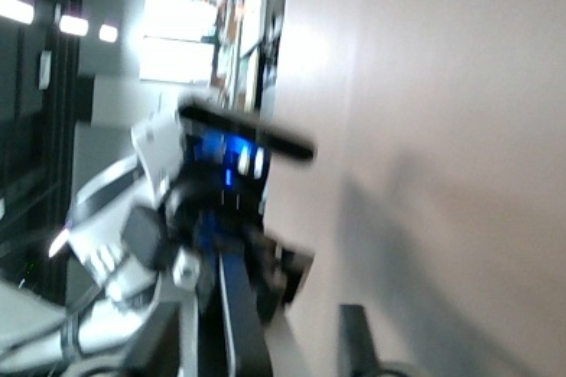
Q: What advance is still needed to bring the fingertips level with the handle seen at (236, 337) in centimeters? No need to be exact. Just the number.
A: 1
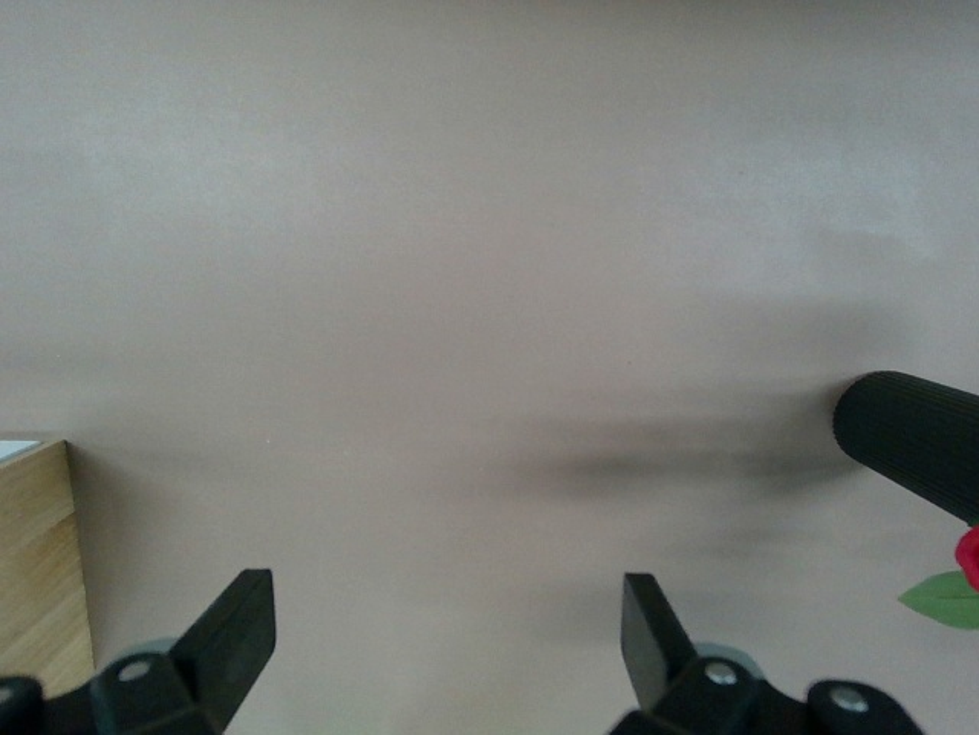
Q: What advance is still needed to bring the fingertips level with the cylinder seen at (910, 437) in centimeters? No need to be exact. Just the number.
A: 29
